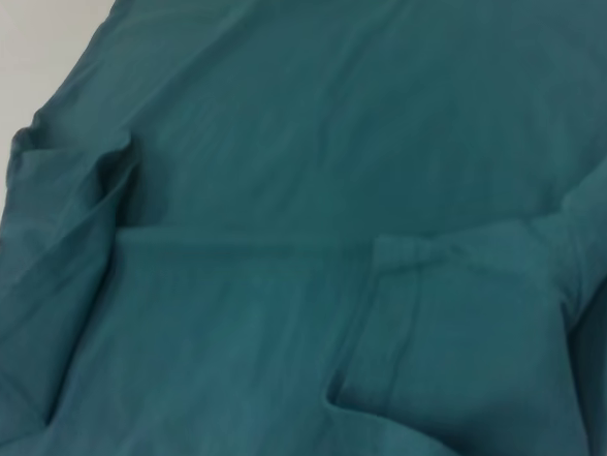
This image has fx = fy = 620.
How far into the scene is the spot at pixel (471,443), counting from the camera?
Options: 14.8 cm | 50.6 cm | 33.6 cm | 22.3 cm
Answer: 22.3 cm
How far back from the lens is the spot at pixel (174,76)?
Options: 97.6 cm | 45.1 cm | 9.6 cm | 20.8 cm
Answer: 45.1 cm
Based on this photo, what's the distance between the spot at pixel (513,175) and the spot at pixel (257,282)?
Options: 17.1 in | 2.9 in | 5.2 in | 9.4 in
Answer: 5.2 in
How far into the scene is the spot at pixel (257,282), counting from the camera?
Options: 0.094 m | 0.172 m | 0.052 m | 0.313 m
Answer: 0.313 m
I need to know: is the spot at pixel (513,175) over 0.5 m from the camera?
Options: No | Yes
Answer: No
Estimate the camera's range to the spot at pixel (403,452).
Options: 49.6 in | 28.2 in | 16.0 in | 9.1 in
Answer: 9.1 in
